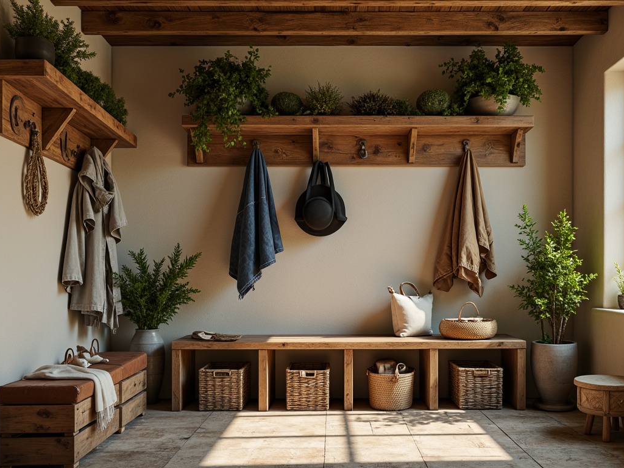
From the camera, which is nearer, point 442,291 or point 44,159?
point 44,159

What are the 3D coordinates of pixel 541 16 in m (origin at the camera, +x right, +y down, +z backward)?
(1.55, -1.47, -4.14)

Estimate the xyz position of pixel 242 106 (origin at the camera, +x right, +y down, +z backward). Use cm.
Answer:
(-47, -87, -426)

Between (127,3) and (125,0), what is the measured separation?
7cm

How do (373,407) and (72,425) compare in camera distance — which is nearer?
(72,425)

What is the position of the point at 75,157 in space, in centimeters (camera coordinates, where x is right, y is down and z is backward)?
(-150, -49, -400)

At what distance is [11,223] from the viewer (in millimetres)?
3223

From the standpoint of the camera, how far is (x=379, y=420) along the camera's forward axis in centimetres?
390

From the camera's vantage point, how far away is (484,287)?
14.9 ft

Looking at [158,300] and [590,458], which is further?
[158,300]

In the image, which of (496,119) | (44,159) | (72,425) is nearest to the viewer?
(72,425)

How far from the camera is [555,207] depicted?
4.57 meters

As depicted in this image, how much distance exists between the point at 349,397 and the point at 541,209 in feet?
6.50

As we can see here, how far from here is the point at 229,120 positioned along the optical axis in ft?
13.6

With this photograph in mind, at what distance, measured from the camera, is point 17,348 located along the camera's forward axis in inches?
129

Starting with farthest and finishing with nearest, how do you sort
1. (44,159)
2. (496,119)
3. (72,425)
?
1. (496,119)
2. (44,159)
3. (72,425)

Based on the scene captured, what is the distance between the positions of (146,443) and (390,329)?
1.92m

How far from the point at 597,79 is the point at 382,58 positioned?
1509mm

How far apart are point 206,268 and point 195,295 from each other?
217 millimetres

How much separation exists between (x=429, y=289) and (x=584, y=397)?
142cm

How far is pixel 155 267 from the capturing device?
14.9 feet

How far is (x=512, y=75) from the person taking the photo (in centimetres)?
417

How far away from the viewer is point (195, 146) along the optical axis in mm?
4352
